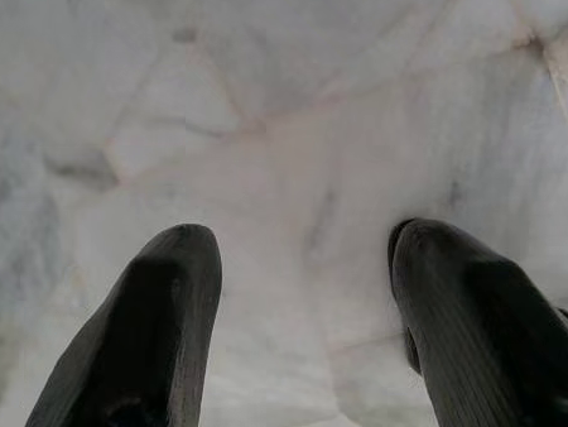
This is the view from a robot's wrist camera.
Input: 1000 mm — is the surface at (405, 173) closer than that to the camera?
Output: yep
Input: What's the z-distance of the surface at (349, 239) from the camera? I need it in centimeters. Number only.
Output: 69.2
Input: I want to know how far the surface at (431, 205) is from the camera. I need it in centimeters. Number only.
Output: 67.5
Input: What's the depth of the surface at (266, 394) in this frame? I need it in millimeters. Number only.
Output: 709
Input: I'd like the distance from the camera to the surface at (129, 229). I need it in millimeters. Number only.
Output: 744
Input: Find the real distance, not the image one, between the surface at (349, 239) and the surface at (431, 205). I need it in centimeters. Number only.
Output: 11.5
